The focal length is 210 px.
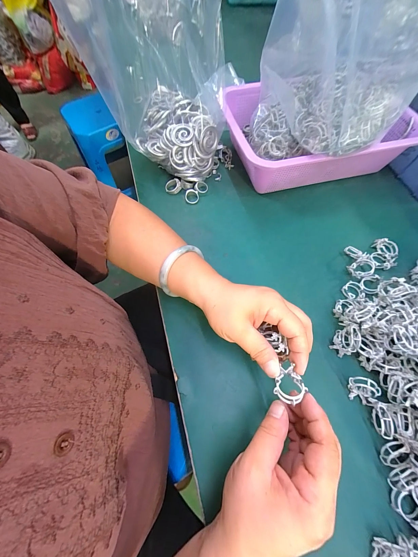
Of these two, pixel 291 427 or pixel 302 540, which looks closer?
pixel 302 540

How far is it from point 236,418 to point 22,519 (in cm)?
17.4

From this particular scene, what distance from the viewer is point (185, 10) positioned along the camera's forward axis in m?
0.24

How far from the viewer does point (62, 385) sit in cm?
16.0

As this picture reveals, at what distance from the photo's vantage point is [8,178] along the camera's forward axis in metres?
0.18

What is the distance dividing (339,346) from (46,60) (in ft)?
8.60

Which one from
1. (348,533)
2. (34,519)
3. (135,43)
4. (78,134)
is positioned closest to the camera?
(34,519)

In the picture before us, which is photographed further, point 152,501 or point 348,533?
point 152,501

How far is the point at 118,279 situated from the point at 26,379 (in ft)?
1.00

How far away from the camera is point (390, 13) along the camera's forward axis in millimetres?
699

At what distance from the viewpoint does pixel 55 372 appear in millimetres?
159

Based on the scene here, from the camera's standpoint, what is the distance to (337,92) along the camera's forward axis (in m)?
0.27

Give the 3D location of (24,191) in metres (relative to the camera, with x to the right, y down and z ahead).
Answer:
(-0.160, -0.076, 0.187)

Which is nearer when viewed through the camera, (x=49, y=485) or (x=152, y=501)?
(x=49, y=485)

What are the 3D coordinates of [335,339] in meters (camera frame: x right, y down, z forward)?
(0.153, 0.073, 0.260)

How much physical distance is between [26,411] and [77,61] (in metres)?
2.32

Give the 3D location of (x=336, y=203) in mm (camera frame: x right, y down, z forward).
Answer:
(219, -130, 370)

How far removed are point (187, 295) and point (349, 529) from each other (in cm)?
26.1

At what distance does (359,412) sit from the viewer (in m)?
0.23

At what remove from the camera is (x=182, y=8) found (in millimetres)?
239

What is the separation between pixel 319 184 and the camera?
39.4 cm

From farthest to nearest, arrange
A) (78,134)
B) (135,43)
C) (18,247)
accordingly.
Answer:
(78,134) → (135,43) → (18,247)

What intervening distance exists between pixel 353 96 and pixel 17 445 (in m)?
0.50
